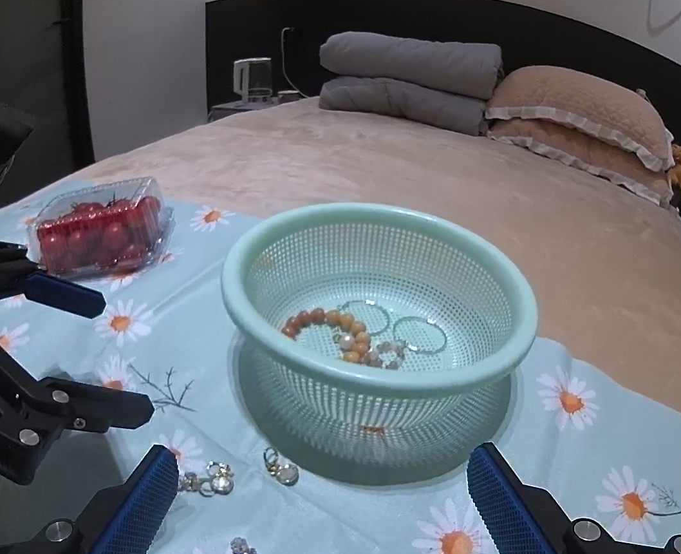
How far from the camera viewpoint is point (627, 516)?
17.3 cm

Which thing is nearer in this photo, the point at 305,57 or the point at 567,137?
the point at 567,137

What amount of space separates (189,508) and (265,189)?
1.538 ft

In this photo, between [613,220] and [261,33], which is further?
[261,33]

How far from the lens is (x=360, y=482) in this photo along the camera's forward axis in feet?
0.684

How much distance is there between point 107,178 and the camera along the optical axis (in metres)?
0.660

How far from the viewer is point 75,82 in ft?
4.631

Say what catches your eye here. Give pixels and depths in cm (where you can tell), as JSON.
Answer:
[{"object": "bed", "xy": [383, 183], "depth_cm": 63.1}, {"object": "orange bead bracelet", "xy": [325, 326]}]

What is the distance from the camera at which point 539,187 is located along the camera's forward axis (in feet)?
2.517

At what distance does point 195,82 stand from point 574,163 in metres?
2.047

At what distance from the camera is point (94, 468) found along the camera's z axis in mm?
188

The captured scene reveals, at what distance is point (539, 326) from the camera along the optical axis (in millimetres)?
344

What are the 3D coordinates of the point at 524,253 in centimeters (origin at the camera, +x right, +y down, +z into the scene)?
(23.6, -3.7, 47.3)

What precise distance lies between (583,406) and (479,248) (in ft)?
0.492

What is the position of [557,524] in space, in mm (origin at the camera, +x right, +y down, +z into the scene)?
(52, 54, 69)

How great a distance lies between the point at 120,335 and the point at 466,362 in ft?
0.922

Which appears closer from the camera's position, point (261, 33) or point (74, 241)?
point (74, 241)

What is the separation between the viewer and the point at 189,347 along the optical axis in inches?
11.29
